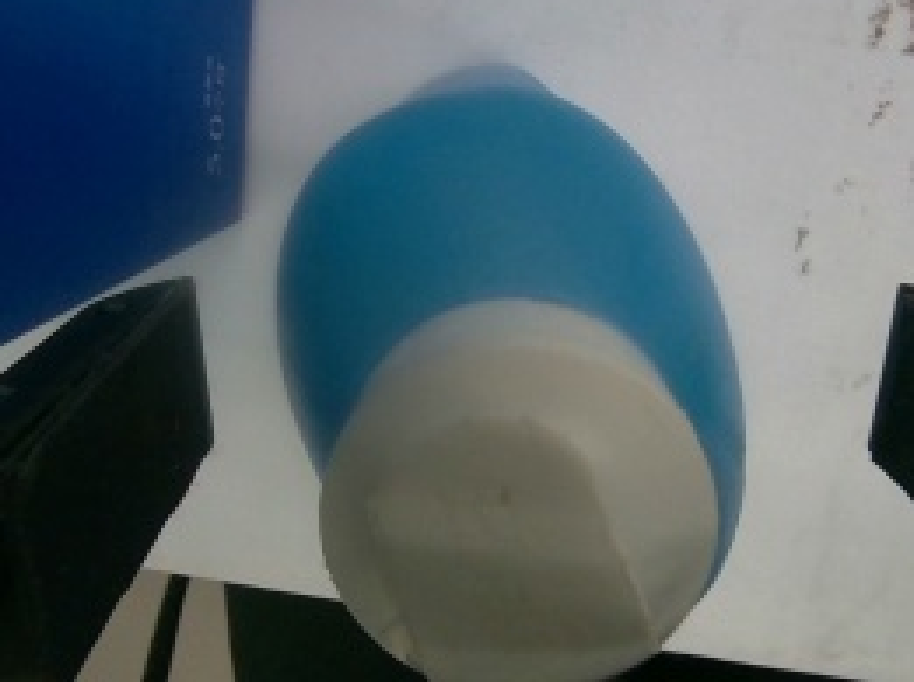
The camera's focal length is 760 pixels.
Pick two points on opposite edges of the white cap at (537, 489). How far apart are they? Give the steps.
Real size ≈ 3.1 cm
Endpoints: (323, 489), (716, 489)
Size in the image = 716 - 323 = 393 px
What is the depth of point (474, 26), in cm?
23.3
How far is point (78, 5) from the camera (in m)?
0.138
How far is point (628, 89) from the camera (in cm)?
23.5
